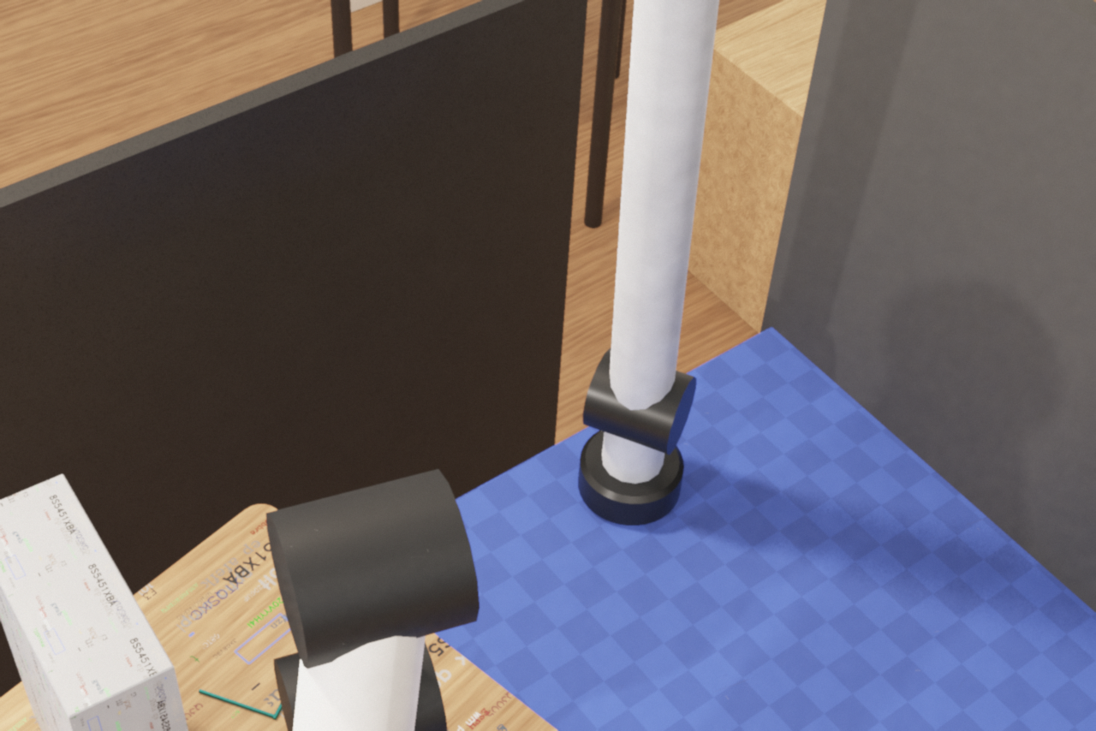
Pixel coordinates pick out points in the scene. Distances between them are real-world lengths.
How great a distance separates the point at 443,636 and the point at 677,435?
226 mm

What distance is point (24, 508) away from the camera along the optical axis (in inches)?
38.21

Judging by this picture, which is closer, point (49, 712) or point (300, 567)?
point (300, 567)

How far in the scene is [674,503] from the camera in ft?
4.177

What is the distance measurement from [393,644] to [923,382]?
622 mm

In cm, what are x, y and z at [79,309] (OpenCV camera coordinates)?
(-37.7, -4.5, 133.0)

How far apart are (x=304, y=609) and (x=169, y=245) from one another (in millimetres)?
648

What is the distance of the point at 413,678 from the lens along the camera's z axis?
32.02 inches

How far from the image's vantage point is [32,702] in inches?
42.80

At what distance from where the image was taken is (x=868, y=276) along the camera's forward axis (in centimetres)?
128.3

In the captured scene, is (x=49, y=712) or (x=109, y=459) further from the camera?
(x=109, y=459)

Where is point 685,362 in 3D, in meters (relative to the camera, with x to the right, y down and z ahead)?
(0.198, -0.004, 2.376)

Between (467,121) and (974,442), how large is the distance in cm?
53.1

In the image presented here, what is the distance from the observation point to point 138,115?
270.0cm

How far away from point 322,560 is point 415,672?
0.085 metres

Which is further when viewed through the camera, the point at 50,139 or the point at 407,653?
the point at 50,139

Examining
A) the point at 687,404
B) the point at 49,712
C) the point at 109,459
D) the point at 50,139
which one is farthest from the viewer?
the point at 50,139

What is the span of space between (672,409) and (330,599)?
18.14 inches

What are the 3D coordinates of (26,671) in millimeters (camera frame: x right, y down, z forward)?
(-325, 191, 1028)

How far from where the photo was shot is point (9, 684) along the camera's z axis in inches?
62.07

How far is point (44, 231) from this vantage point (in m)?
1.257

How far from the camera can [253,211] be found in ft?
4.538

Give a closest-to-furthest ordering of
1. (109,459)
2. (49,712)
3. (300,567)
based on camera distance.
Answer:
(300,567) < (49,712) < (109,459)
